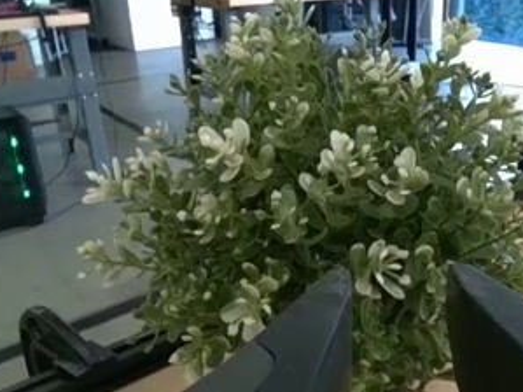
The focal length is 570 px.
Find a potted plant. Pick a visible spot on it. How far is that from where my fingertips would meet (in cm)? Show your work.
Where the fingertips would meet: pixel (395, 292), depth ≈ 11.0 cm
Potted plant: pixel (322, 188), depth ≈ 18.5 cm
Forward = object depth - fingertip depth = 18.5 - 11.0 = 7.5 cm
Right of the fingertips ≈ -1.7 cm
Down from the fingertips ≈ -2.1 cm
Total distance = √(forward² + right² + down²) = √(7.5² + (-1.7)² + (-2.1)²) = 8.0 cm
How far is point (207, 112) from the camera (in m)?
0.22
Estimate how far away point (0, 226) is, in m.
2.40
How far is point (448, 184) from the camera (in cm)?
19.0
